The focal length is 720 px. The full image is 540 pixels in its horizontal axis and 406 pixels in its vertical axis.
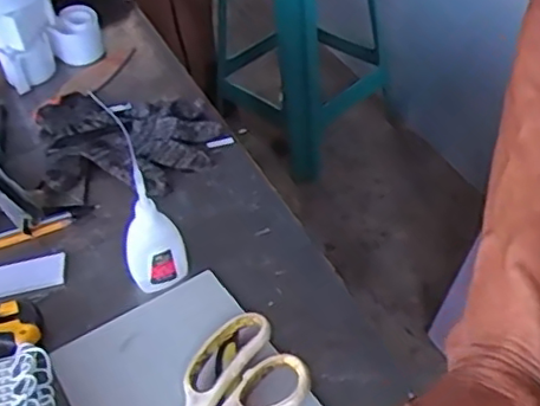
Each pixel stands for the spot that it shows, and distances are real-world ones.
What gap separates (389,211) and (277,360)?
1.225 m

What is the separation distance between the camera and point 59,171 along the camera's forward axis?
65.8cm

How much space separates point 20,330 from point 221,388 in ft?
0.523

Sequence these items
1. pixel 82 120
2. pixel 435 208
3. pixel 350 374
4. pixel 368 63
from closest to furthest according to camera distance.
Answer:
1. pixel 350 374
2. pixel 82 120
3. pixel 435 208
4. pixel 368 63

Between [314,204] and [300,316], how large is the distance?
1158 millimetres

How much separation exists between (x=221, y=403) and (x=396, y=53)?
4.934ft

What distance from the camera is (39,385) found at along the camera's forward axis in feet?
1.620

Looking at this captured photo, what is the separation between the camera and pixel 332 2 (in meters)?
1.676

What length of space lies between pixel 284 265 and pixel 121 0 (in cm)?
56.6

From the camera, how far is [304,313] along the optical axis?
1.783 feet

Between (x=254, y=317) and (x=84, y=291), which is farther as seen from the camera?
(x=84, y=291)

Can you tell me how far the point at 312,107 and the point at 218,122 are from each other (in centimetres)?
108.1

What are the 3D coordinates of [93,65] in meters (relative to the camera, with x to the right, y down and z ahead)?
(-0.202, -0.157, 0.810)

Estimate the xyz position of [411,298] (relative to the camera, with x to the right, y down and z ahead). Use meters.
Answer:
(0.286, 0.192, 1.465)

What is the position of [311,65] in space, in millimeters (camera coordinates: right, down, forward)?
(101, -333, 1726)

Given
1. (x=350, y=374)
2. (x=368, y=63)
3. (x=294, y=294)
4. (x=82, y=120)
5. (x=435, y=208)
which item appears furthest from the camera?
(x=368, y=63)

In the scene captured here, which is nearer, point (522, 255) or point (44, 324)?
point (522, 255)

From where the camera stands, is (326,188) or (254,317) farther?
(326,188)

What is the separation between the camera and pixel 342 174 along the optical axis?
180.7 cm

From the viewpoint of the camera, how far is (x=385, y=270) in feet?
5.070

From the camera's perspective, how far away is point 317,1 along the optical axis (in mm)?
1628

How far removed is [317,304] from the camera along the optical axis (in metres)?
0.549

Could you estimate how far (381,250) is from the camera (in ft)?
5.181
